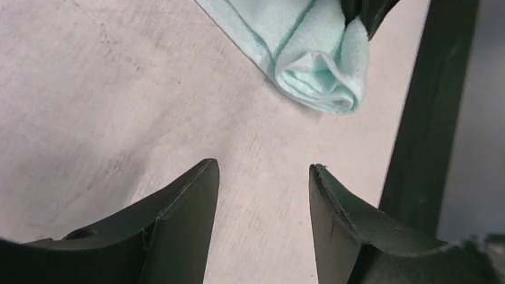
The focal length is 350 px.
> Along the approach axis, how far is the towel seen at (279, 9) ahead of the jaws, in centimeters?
17.0 cm.
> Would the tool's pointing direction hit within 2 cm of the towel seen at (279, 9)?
No.
